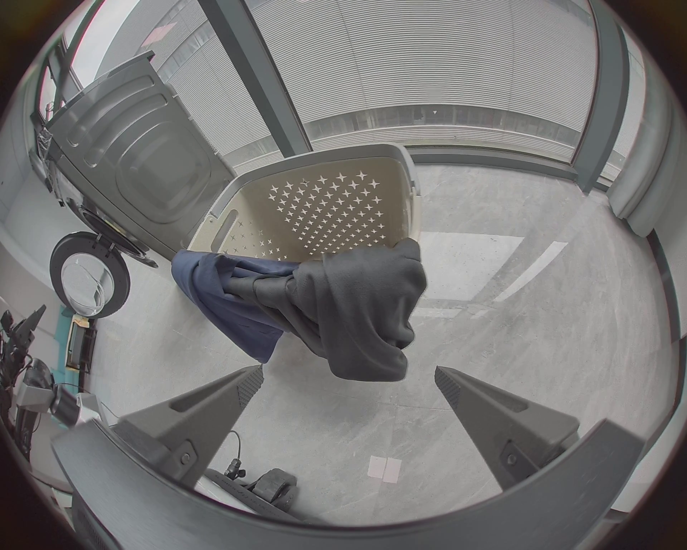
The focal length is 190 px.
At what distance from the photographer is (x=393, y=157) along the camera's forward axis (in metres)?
0.26

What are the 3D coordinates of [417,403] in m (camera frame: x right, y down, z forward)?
(0.173, 0.304, 0.366)

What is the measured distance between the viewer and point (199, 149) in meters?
0.43

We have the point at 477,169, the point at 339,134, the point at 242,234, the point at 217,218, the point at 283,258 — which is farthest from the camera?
the point at 339,134

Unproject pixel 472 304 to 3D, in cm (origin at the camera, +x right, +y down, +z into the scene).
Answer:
(34.4, 8.1, 43.2)

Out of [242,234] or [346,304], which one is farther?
[242,234]

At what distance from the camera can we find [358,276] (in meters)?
0.15

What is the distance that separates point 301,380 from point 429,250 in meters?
0.54

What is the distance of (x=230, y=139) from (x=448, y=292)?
1.28m

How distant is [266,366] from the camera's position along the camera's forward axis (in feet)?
1.65

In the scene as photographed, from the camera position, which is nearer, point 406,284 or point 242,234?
point 406,284

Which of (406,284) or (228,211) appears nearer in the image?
(406,284)

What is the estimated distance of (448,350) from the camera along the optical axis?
15.85 inches

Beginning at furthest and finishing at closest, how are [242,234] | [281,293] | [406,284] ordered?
1. [242,234]
2. [281,293]
3. [406,284]

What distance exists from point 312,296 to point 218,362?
648 millimetres

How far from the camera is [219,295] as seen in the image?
0.756ft

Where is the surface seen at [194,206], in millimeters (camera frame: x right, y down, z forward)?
(-469, -214, 465)

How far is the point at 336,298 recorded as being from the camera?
0.15 metres

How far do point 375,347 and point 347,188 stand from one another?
0.30m

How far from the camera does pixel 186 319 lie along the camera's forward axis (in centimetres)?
69.6

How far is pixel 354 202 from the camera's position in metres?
0.38

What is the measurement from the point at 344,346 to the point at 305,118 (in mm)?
976

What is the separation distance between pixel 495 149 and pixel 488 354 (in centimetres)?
90.5
